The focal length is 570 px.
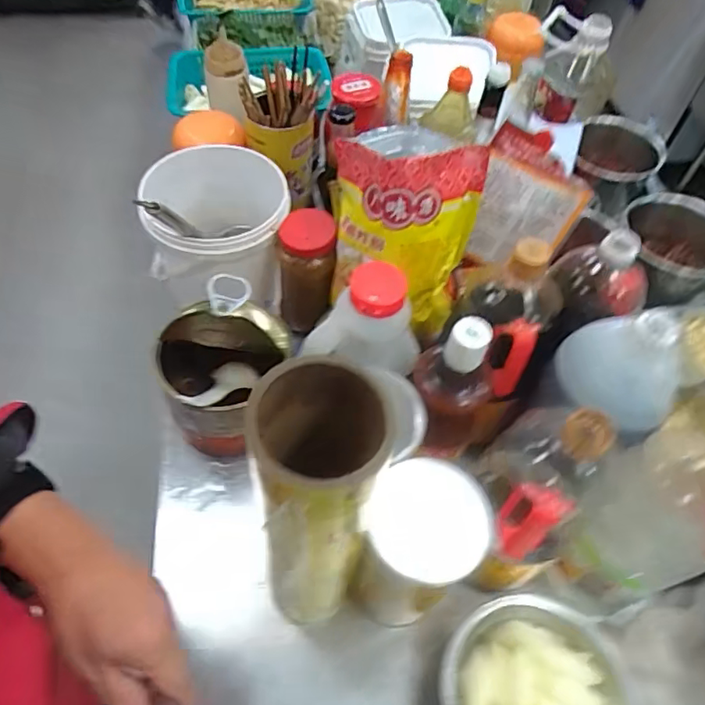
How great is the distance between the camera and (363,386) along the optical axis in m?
0.348

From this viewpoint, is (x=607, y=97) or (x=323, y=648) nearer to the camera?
(x=323, y=648)

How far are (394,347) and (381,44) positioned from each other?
29.08 inches

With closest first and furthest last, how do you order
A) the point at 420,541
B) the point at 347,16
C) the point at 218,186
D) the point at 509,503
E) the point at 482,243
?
the point at 420,541
the point at 509,503
the point at 482,243
the point at 218,186
the point at 347,16

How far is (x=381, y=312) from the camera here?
547 mm

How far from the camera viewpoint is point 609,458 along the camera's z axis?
529 millimetres

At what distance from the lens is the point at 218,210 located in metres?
0.890

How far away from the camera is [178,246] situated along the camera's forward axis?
26.49 inches

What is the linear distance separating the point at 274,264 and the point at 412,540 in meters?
0.415

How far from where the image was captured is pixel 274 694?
565mm

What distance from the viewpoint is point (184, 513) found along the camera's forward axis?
65.7cm

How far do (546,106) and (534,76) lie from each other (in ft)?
0.794

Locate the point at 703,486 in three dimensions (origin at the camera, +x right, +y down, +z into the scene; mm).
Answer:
(278, 106, 471)

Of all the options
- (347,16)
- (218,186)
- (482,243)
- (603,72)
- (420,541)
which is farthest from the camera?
(347,16)

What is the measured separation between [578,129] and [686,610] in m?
0.738

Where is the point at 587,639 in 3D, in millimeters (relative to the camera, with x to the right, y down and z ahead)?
(225, 275, 573)

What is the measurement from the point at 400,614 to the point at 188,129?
717 millimetres

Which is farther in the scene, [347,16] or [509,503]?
[347,16]

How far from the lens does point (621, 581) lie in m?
0.564

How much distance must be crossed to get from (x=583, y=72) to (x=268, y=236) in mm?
678

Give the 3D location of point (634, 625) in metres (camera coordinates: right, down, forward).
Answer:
(0.284, 0.275, 0.603)

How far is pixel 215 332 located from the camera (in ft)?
1.982
